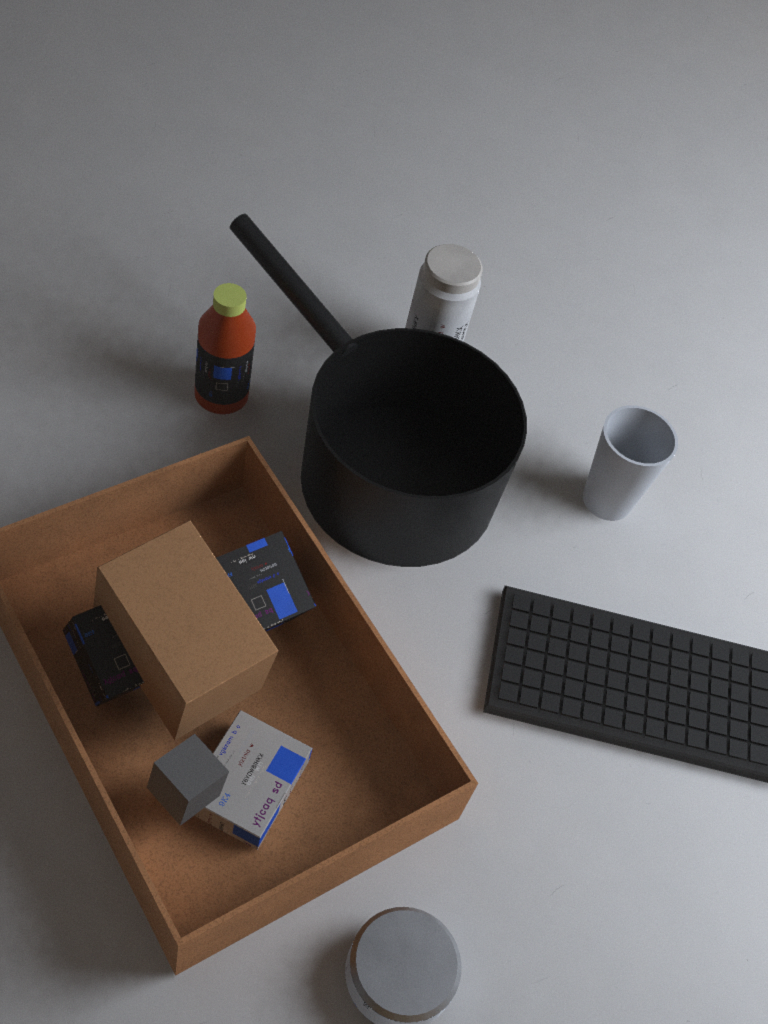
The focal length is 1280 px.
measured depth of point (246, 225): 1.221 meters
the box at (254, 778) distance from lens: 1.022 meters
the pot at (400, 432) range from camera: 1.285 meters
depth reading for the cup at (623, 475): 1.197 meters
